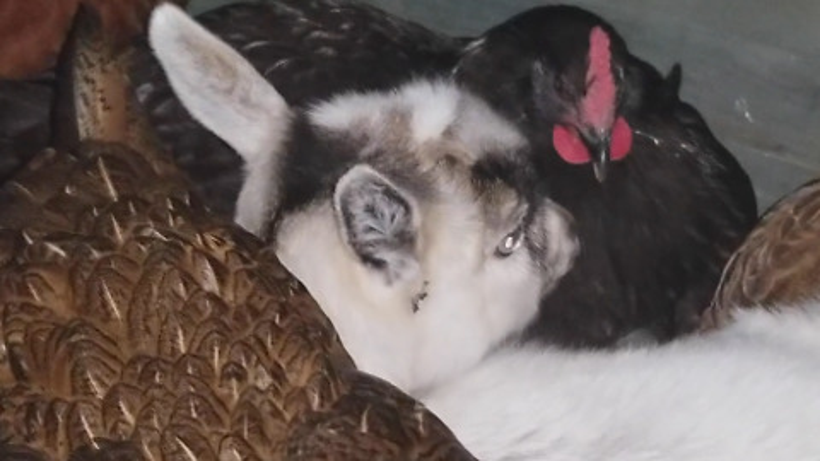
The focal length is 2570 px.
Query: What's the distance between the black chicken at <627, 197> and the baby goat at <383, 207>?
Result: 6.0in
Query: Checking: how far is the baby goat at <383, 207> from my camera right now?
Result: 38.5in
